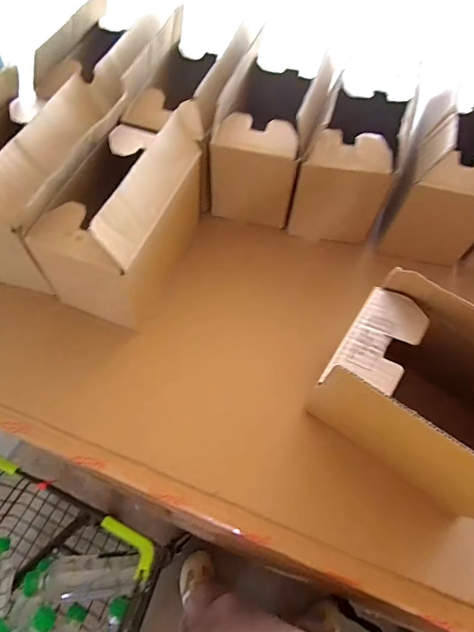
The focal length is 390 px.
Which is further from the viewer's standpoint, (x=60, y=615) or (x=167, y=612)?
(x=167, y=612)

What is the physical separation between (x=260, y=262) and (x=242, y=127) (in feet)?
0.782

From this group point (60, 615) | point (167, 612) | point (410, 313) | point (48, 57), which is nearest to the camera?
point (410, 313)

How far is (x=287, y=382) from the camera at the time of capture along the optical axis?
32.11 inches

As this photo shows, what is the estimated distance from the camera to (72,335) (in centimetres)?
66.0

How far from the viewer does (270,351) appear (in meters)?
0.808

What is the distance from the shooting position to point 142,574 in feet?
1.609

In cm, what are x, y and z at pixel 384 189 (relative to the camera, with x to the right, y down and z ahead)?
(21.6, -18.4, 57.4)

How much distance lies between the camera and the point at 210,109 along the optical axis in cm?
53.8

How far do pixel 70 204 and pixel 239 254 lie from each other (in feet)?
1.076

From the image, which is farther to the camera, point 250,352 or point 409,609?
point 250,352

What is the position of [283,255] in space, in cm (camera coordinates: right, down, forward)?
(8.5, -11.0, 71.6)

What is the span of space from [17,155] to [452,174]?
0.563 meters

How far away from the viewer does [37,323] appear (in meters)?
0.622

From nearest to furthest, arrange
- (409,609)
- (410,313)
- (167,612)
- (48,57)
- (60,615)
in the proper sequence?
(410,313) < (409,609) < (48,57) < (60,615) < (167,612)

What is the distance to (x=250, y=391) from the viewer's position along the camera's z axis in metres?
0.816

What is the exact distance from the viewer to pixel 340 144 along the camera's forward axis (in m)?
0.559

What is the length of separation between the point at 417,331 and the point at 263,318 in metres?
0.415

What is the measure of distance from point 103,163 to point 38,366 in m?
0.329

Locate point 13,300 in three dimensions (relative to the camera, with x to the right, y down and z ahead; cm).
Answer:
(-34.1, -2.4, 60.1)

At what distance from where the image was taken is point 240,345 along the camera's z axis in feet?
2.639

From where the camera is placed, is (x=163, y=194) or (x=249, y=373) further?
(x=249, y=373)

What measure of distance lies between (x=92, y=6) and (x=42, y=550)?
3.071 ft
